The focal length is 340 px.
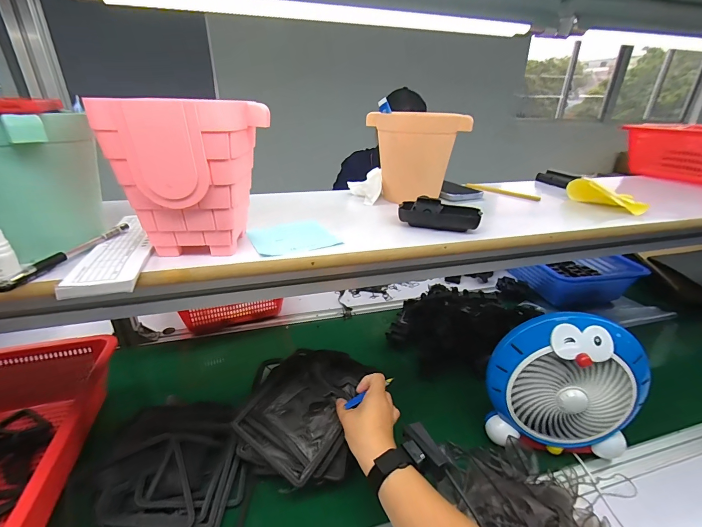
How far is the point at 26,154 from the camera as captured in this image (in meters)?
0.314

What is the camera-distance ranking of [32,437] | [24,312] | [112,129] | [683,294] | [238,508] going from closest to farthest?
[112,129]
[24,312]
[238,508]
[32,437]
[683,294]

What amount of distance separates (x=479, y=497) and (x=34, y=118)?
2.240 feet

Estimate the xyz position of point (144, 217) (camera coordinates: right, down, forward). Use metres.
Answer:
(-0.213, -0.047, 0.349)

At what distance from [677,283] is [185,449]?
1.359m

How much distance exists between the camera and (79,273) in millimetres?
321

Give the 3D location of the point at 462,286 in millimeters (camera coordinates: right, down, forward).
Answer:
(362, 75, 1097)

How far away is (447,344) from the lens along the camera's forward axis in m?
0.753

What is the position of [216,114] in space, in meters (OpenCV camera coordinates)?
(-0.121, -0.133, 0.304)

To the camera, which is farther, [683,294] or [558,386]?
[683,294]

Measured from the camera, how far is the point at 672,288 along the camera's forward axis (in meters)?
1.046

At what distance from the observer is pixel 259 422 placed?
1.784 ft

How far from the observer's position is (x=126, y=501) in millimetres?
462

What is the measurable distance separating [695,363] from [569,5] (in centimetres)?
123.3

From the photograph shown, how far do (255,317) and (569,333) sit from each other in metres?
0.682

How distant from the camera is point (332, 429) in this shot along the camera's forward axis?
520mm

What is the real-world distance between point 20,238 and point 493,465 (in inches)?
27.33

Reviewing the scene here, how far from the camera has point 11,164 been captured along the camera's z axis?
0.311 metres

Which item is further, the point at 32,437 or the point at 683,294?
the point at 683,294

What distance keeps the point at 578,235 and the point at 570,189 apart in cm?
20.1

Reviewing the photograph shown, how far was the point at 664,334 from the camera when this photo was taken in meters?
1.207

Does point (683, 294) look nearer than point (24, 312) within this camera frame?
No

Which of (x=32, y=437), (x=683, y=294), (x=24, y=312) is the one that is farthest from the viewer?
(x=683, y=294)
